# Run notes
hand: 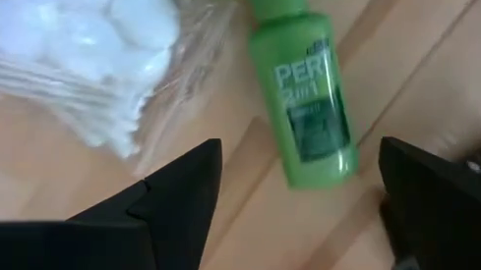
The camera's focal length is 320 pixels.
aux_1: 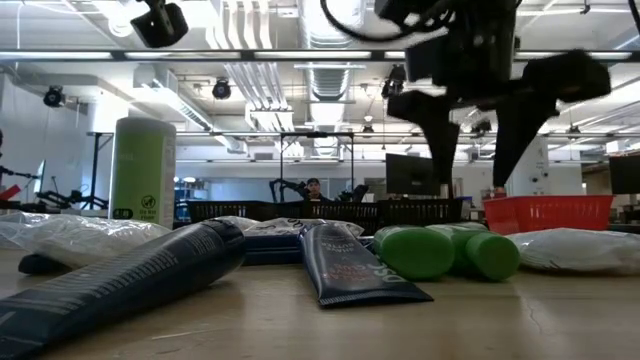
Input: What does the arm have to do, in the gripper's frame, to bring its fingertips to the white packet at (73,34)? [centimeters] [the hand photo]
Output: 9.1 left, 3.6 up and 3.1 forward
